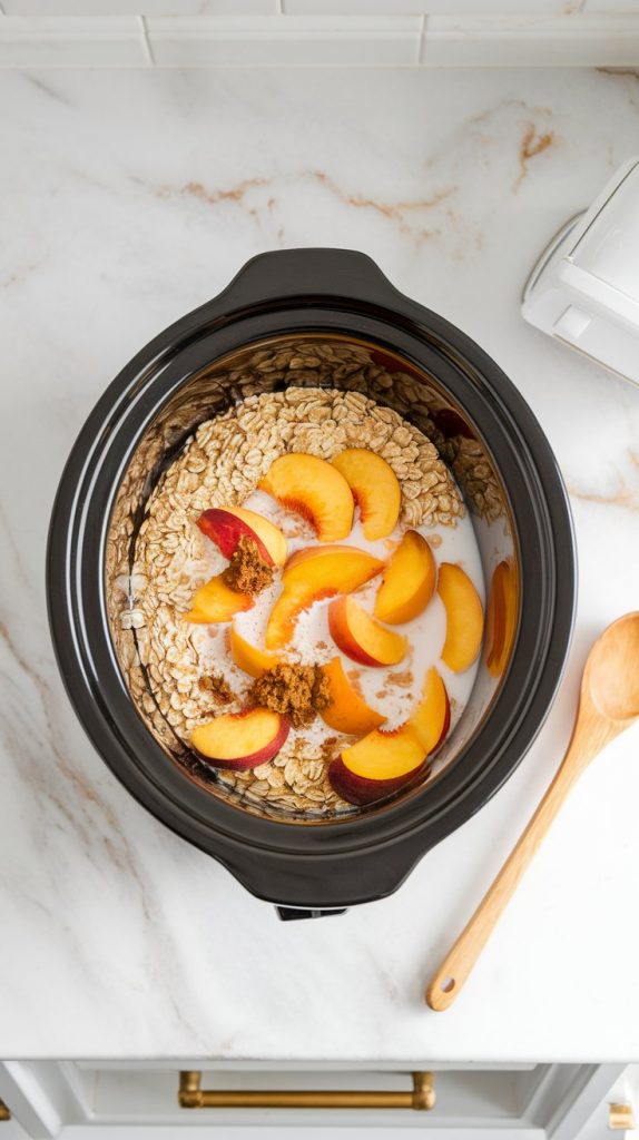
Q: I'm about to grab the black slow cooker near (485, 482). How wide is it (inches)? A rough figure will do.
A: Somewhere near 12in.
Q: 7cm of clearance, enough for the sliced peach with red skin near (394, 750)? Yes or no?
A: Yes
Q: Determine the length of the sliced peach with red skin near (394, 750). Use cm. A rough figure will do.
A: My estimate is 9cm.
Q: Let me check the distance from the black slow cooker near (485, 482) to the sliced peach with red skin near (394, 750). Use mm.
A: The distance is about 171mm.
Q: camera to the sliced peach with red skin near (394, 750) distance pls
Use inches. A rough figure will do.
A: It's roughly 33in from the lens.
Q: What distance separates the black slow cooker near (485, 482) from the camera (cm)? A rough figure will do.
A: The depth is 84cm.
